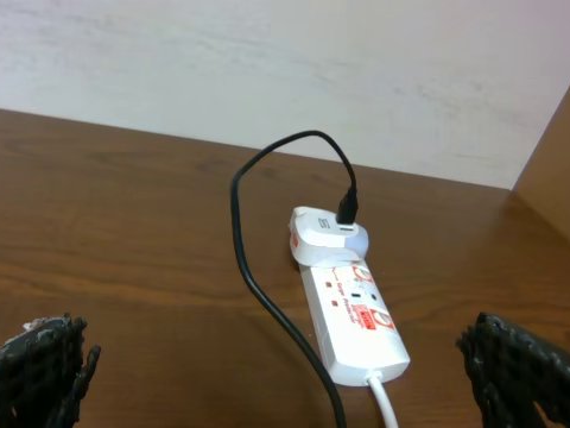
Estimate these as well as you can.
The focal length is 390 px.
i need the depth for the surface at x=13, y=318 Approximately 26.3 cm.
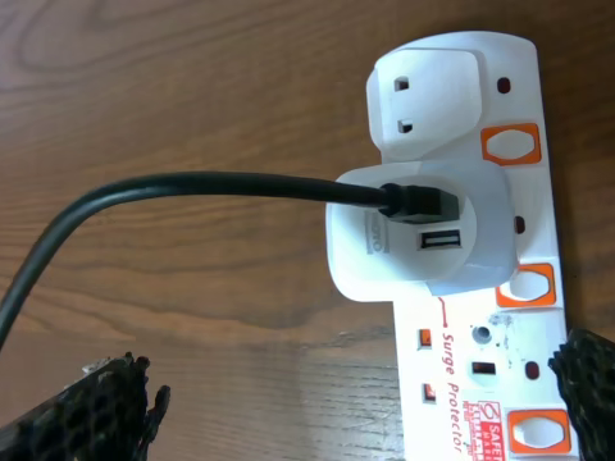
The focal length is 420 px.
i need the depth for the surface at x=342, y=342 Approximately 21.7 cm.
